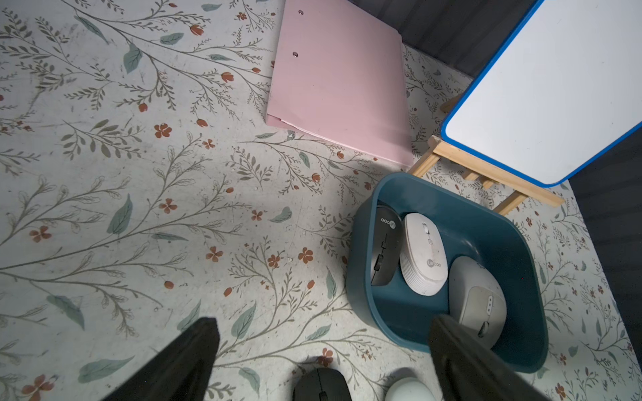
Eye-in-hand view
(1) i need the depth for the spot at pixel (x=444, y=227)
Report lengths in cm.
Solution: From the viewpoint of this photo, the spot at pixel (x=444, y=227) is 33.2 centimeters away.
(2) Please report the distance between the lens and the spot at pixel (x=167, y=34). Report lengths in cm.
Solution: In this image, the depth of the spot at pixel (x=167, y=34) is roughly 27.6 centimeters.
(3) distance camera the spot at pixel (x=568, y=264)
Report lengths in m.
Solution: From where the picture was taken, the spot at pixel (x=568, y=264) is about 0.427 meters away.
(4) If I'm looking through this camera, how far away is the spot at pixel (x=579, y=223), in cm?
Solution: The spot at pixel (x=579, y=223) lies at roughly 49.3 centimeters from the camera.
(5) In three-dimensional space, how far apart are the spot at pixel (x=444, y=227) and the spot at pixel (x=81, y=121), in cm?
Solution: The 3D distance between the spot at pixel (x=444, y=227) and the spot at pixel (x=81, y=121) comes to 44.1 centimeters.
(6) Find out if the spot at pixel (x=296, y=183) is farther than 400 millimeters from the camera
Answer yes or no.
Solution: no
